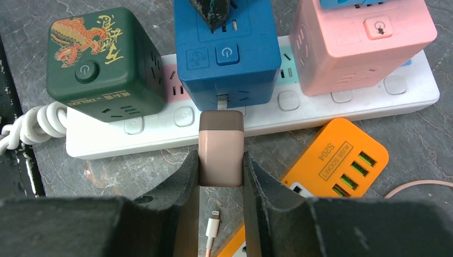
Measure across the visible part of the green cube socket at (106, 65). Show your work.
Actual size ≈ 7.6 cm
Edges: (46, 77), (160, 56)
Size in the image = √((160 - 46)² + (77 - 56)²) = 116 px
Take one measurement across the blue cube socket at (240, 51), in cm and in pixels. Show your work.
Actual size ≈ 5.8 cm
Edges: (177, 56), (278, 49)
Size in the image = √((278 - 177)² + (56 - 49)²) = 101 px
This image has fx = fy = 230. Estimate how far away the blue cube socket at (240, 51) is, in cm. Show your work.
Distance = focal length × actual size / size in the image = 230 × 5.8 / 101 = 13.2 cm
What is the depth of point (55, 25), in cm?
14.4
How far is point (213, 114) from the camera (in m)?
0.136
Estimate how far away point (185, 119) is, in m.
0.184
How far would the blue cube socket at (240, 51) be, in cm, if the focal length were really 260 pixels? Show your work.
Distance = focal length × actual size / size in the image = 260 × 5.8 / 101 = 14.9 cm
